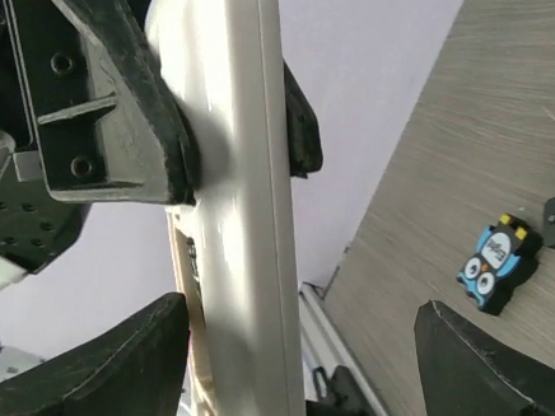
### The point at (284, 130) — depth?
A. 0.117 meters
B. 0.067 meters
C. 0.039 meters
A

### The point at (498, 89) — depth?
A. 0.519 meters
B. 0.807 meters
A

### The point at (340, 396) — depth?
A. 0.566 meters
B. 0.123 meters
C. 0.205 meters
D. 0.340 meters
A

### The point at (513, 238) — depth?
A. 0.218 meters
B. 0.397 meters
B

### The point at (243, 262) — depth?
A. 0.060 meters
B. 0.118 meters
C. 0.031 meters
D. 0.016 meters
B

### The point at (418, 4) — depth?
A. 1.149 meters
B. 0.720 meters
B

